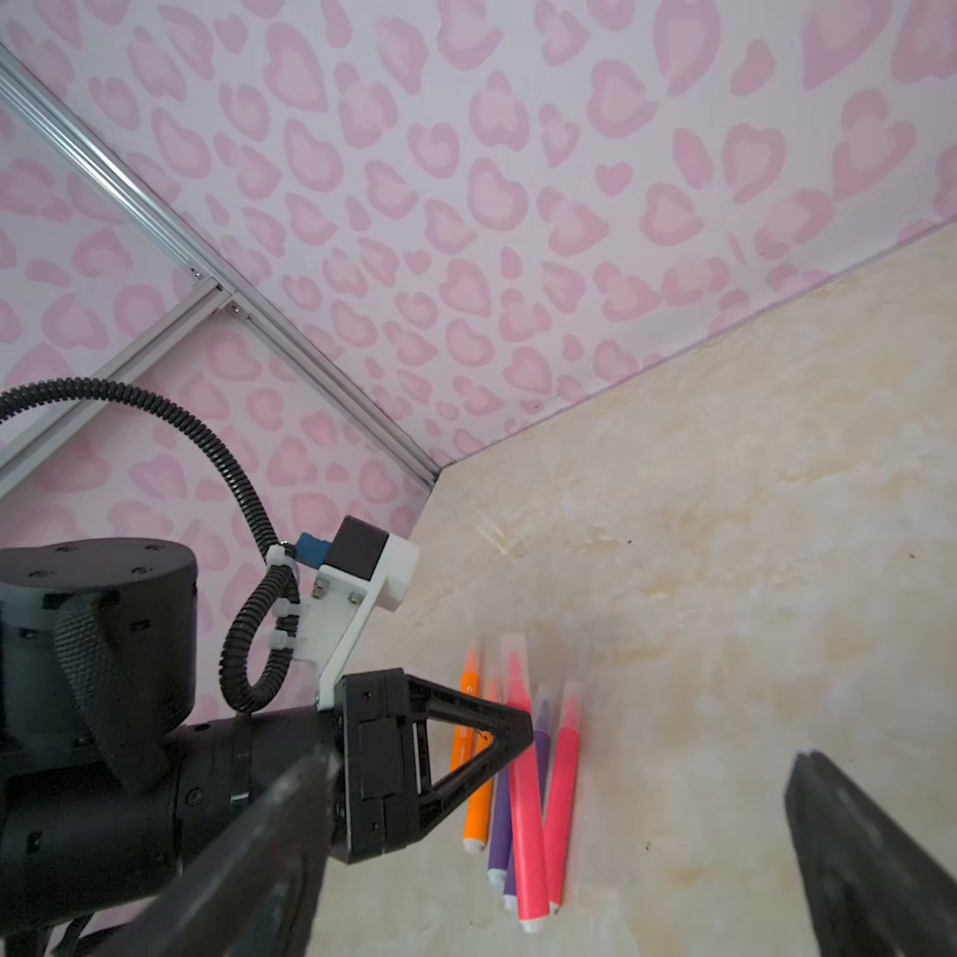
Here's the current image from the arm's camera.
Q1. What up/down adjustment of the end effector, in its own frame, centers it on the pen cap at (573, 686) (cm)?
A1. 22.4 down

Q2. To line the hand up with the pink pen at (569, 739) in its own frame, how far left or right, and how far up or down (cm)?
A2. 0.8 right; 22.8 down

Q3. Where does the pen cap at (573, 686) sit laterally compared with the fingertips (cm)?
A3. 1.2 right

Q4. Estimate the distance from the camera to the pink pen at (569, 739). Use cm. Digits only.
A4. 37.2

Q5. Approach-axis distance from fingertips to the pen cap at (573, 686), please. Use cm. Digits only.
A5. 23.7

